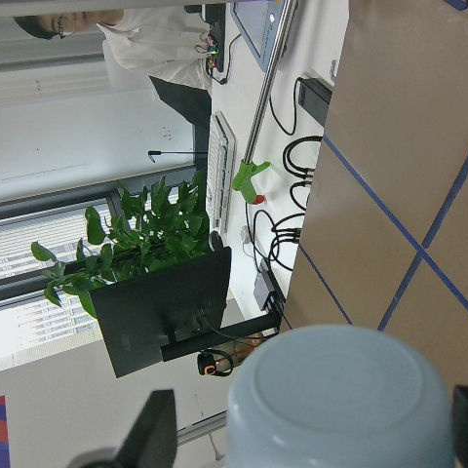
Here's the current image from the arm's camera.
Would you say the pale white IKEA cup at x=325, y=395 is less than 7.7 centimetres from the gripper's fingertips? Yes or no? Yes.
